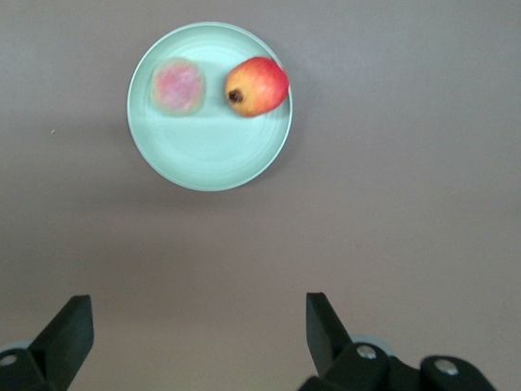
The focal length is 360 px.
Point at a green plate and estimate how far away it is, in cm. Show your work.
Position in the image: (214, 149)
Opposite edges: (209, 22), (209, 190)
Apparent span = 190 − 22 = 168 px
Actual span ≈ 22.8 cm
Distance from the camera = focal length × actual span / apparent span = 360 × 22.8 / 168 = 48.9 cm
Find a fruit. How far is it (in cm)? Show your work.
Position in the image: (257, 85)
Opposite edges: (228, 100), (285, 72)
Apparent span = √((285 − 228)² + (100 − 72)²) = 64 px
Actual span ≈ 7.8 cm
Distance from the camera = focal length × actual span / apparent span = 360 × 7.8 / 64 = 43.9 cm
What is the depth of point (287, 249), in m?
0.550
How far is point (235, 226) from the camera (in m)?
0.550
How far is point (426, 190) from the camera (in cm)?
51.3
